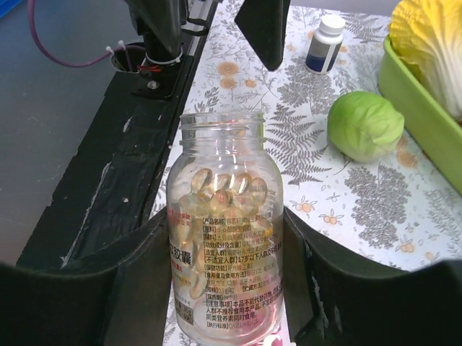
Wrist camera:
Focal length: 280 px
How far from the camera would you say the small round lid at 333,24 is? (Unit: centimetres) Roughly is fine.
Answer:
Approx. 45 centimetres.
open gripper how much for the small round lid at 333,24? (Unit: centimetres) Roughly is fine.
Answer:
Approx. 4 centimetres.
